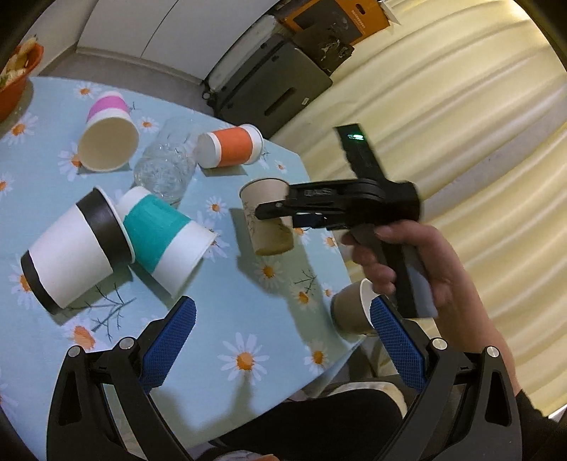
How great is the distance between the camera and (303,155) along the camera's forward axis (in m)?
1.17

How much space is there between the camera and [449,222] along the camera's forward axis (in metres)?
0.70

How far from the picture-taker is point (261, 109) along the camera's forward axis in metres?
1.03

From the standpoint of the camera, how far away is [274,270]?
0.32 m

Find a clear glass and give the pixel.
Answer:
(167,163)

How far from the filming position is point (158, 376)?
64 millimetres

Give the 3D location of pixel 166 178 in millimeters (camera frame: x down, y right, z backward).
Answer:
(-62, -124, -201)

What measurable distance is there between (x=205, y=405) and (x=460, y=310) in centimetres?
28.1

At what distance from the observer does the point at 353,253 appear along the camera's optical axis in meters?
0.22

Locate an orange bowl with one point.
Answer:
(16,84)

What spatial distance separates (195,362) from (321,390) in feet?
1.40

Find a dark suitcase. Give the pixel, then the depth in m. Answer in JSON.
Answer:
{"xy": [273, 89], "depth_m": 0.929}

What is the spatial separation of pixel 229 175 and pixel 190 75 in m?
1.34

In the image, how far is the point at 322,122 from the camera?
1.07 metres

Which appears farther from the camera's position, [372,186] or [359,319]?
[359,319]

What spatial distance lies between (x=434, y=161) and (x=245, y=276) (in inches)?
35.15

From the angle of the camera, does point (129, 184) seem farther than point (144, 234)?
Yes

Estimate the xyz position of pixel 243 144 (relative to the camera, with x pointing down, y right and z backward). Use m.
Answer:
(-0.141, -0.062, -0.309)

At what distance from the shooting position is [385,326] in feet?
0.30

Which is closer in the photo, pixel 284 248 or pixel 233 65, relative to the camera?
pixel 284 248
